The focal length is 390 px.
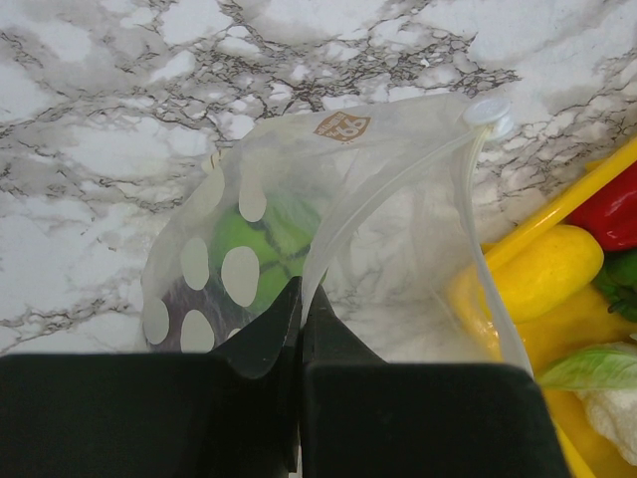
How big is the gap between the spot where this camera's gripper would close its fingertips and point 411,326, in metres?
0.212

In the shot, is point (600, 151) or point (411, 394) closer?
point (411, 394)

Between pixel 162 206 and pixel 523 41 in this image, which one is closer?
pixel 162 206

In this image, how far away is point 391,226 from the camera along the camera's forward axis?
0.335m

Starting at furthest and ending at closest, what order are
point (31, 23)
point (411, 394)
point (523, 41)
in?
point (523, 41) > point (31, 23) > point (411, 394)

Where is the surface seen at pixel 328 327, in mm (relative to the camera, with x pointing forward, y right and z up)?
(97, 2, -21)

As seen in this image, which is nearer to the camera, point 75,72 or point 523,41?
point 75,72

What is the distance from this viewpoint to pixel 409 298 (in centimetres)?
33.7

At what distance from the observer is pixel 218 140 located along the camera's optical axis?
0.323 meters

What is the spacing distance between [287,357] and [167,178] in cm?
27.7

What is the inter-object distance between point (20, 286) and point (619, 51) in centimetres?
56.5

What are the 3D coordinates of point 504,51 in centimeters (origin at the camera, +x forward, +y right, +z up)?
(35.2, 16.7, 17.6)

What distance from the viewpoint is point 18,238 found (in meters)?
0.304

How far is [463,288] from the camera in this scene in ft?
0.926

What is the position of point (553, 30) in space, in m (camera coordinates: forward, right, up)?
(0.358, 0.217, 0.198)

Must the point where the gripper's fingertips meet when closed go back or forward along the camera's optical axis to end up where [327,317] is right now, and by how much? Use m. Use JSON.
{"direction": "back", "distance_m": 0.045}

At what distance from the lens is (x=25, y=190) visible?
1.002ft

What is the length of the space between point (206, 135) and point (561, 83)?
12.84 inches

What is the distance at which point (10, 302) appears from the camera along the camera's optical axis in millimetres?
302

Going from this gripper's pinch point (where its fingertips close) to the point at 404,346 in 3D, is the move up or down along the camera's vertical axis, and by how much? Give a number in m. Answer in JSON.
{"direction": "down", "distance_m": 0.069}

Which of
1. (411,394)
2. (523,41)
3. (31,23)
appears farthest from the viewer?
(523,41)

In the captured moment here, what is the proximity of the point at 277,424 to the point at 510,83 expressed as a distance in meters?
0.383

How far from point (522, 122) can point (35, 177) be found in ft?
1.369

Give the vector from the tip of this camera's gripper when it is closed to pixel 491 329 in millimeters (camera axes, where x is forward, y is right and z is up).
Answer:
(126, 127, -42)

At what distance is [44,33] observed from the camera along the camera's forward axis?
1.017 feet

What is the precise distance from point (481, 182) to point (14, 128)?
0.390m

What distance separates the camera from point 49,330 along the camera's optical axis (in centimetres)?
30.5
